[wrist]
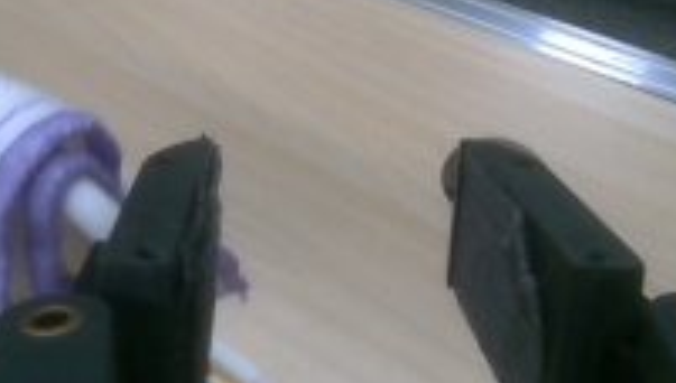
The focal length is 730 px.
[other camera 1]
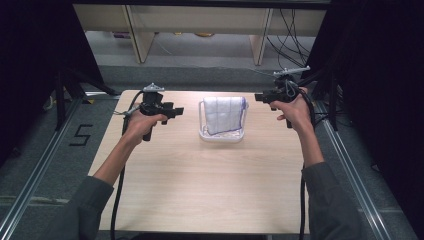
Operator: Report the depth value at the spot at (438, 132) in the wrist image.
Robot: 36.7 centimetres
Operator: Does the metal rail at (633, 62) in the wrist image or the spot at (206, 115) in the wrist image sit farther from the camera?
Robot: The metal rail at (633, 62) in the wrist image
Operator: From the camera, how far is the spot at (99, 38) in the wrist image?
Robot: 41.1 centimetres
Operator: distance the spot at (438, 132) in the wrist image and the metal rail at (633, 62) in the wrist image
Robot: 94.0 centimetres
